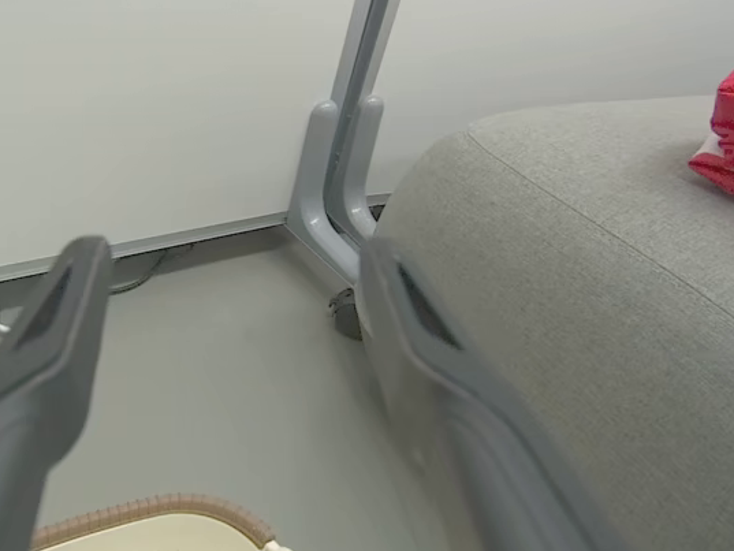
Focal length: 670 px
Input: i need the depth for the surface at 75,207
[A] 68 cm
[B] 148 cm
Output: [A]
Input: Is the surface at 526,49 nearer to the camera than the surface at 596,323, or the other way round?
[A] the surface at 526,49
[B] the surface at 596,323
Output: [B]
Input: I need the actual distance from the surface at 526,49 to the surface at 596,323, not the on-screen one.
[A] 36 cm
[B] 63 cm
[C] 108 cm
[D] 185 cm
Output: [B]
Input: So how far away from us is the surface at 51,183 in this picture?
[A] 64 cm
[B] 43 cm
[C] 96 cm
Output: [A]
